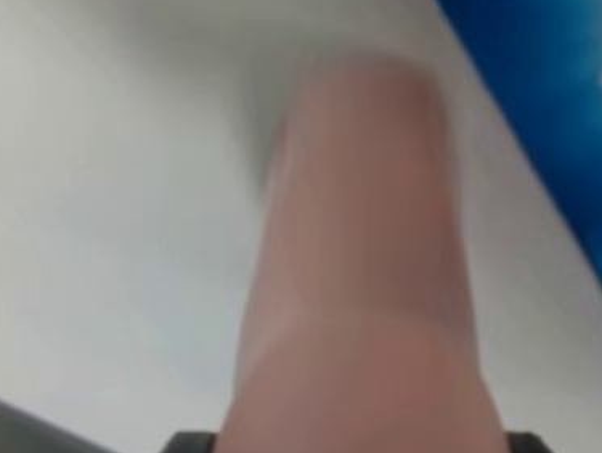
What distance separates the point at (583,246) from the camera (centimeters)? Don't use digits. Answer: Twelve centimetres.
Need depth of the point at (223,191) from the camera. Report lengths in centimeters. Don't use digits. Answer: Eighteen centimetres.
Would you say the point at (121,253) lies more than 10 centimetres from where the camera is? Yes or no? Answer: Yes.
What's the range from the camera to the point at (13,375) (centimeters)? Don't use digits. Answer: Twenty-one centimetres.
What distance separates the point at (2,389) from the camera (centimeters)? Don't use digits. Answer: Twenty-two centimetres.
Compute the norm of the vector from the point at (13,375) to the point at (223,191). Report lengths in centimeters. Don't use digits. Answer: Seven centimetres.
